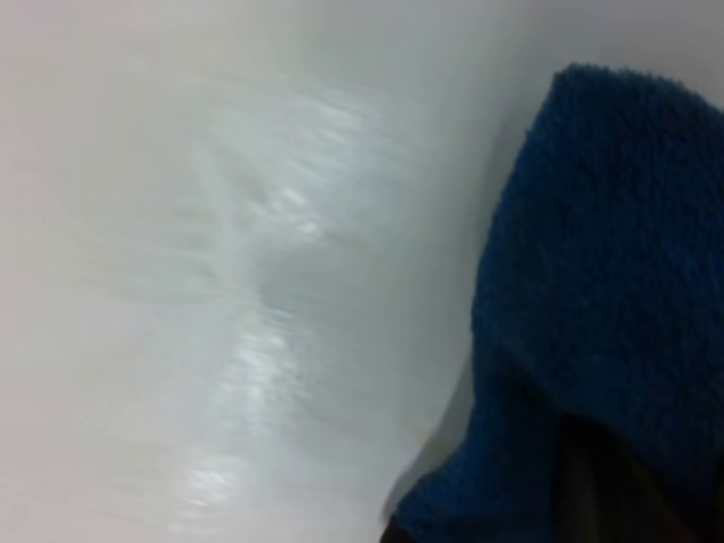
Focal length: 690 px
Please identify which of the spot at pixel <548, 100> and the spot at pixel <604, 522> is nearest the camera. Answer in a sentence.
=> Between the spot at pixel <604, 522> and the spot at pixel <548, 100>, the nearer to the camera turns out to be the spot at pixel <604, 522>.
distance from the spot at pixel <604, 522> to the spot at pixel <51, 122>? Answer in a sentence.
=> distance from the spot at pixel <604, 522> to the spot at pixel <51, 122> is roughly 11.2 centimetres
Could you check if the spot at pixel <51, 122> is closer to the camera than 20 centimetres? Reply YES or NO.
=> YES
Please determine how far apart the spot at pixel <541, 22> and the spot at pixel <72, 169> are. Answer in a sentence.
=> As the crow flies, the spot at pixel <541, 22> to the spot at pixel <72, 169> is 9.0 centimetres.
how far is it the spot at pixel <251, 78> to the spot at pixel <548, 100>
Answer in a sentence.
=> A string stretched from the spot at pixel <251, 78> to the spot at pixel <548, 100> would measure 5.5 centimetres.
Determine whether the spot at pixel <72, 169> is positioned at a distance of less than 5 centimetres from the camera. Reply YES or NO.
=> NO
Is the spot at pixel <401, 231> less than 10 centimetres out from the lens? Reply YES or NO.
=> NO
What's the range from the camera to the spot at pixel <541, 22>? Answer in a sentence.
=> Measured from the camera, the spot at pixel <541, 22> is 12.7 centimetres away.
